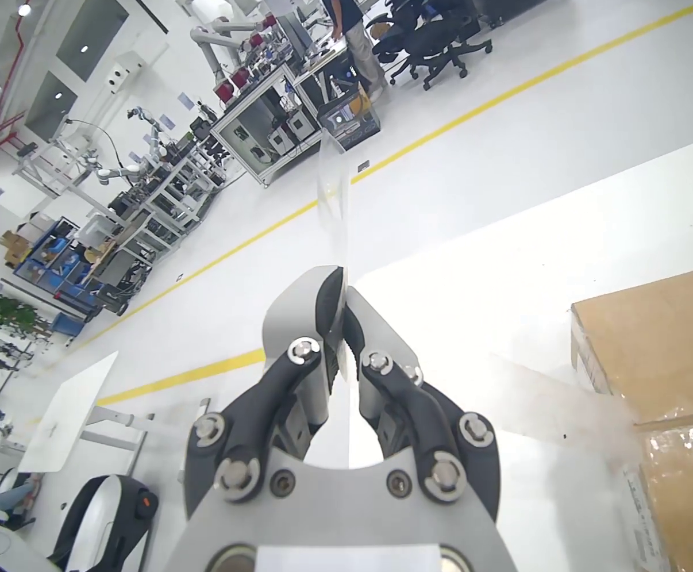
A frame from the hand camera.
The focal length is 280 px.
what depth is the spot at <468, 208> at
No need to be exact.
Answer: 5 ft
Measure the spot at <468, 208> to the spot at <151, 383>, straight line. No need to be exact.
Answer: 10 ft
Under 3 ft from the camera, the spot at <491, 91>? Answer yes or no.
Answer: No
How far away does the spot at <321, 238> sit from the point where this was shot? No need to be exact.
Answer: 7 ft
